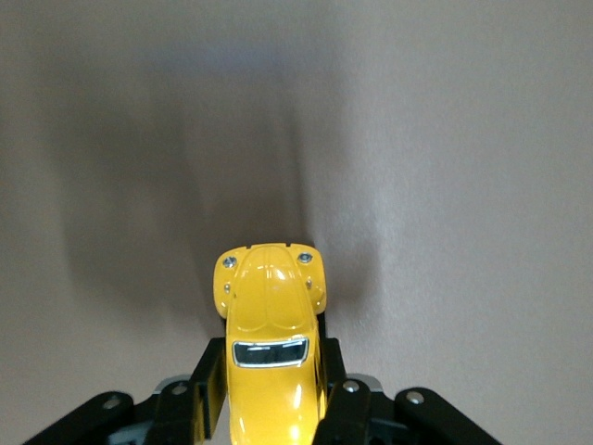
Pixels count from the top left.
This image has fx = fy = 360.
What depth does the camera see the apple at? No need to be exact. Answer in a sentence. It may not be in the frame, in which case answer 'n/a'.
n/a
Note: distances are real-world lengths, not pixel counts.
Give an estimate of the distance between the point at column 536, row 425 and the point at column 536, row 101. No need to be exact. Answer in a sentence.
Measured point to point, the point at column 536, row 425 and the point at column 536, row 101 are 15 centimeters apart.
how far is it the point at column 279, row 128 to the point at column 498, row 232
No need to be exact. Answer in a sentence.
The vector from the point at column 279, row 128 to the point at column 498, row 232 has a length of 11 centimeters.
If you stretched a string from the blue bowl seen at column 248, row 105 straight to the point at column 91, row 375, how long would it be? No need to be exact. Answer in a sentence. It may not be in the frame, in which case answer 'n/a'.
n/a
